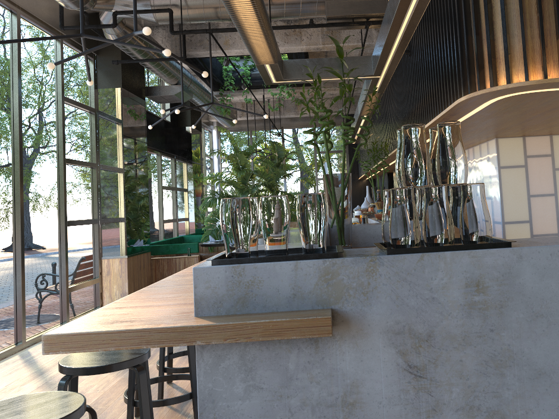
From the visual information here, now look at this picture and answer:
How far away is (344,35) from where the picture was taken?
849 centimetres

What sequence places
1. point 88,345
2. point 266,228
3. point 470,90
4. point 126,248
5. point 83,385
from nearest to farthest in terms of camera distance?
point 88,345, point 266,228, point 470,90, point 83,385, point 126,248

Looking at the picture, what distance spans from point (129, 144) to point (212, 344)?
23.2 feet

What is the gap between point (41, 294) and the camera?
6.65 meters

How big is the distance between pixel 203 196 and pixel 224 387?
10661 millimetres

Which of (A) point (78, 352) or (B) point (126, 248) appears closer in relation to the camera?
(A) point (78, 352)

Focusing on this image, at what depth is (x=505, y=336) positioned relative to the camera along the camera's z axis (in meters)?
1.60

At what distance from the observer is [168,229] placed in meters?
11.6

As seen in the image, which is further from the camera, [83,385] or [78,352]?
[83,385]

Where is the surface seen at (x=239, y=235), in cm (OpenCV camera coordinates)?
(-12, 8, 171)

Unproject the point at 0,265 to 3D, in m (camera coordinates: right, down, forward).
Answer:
(-2.86, 0.57, 5.87)

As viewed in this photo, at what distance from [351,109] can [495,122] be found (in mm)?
10669

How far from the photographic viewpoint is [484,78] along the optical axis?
3346mm

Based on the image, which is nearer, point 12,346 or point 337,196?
point 337,196

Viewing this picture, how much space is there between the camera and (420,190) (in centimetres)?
179

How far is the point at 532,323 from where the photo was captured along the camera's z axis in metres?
1.59

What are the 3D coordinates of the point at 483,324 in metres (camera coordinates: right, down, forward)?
(0.63, 0.36, 1.61)

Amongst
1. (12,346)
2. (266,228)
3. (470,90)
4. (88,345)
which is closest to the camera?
(88,345)

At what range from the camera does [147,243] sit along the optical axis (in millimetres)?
8993

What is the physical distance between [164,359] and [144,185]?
206 inches

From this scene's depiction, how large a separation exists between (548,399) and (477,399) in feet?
0.72

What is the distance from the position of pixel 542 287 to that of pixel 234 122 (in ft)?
21.3

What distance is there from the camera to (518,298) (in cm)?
160
